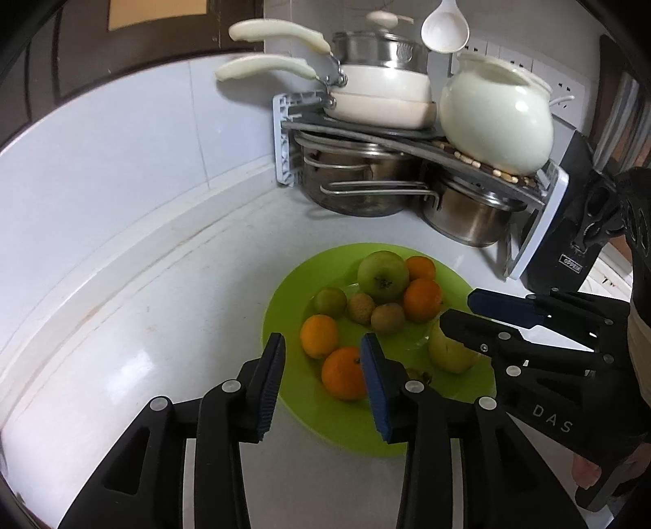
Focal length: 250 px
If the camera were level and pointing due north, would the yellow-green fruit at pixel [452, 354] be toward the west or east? east
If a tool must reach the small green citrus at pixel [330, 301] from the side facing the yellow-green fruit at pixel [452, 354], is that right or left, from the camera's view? right
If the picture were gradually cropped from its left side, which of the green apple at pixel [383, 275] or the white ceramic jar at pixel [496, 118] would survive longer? the white ceramic jar
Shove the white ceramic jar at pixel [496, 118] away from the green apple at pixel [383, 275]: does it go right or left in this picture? right
